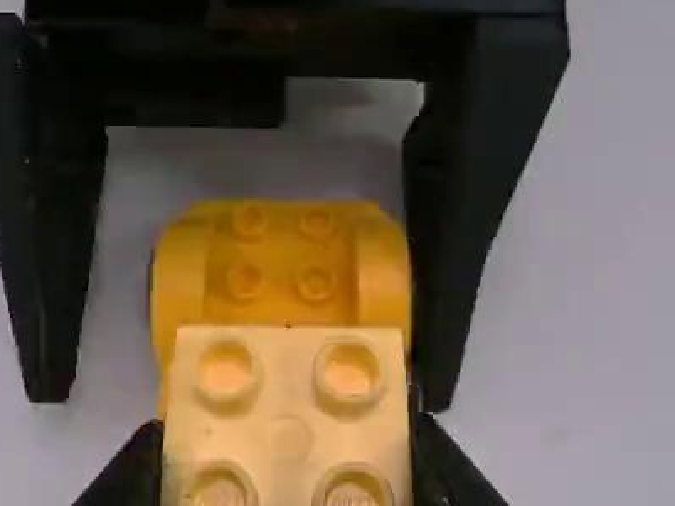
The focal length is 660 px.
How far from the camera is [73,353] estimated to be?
5.66 inches

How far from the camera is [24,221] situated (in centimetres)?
12.4

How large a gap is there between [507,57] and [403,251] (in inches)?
1.62

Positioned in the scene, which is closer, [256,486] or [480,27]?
[256,486]

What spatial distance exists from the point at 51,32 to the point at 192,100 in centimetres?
4.2

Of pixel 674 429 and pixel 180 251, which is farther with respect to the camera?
pixel 674 429

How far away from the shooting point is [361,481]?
0.083 meters

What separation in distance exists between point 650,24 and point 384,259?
16.2 cm

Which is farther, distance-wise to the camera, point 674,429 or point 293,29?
point 674,429

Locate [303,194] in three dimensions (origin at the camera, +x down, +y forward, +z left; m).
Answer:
(-0.017, 0.189, 0.010)

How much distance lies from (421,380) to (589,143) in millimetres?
102

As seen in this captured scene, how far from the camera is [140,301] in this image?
0.560 ft

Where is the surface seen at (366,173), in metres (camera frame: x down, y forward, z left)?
(-0.023, 0.193, -0.008)

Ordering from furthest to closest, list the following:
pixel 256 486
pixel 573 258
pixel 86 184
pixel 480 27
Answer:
pixel 573 258 > pixel 86 184 > pixel 480 27 > pixel 256 486

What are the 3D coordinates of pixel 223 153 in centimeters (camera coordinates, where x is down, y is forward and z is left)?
(-3.0, 19.4, 3.4)

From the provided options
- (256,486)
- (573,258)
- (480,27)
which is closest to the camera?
(256,486)

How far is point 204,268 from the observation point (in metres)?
0.124

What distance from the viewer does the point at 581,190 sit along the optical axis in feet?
0.638

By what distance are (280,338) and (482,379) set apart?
3.49 inches

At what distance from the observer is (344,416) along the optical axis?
87 millimetres

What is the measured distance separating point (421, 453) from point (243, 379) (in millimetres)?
25

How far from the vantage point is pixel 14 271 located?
0.416ft

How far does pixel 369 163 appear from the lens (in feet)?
0.640
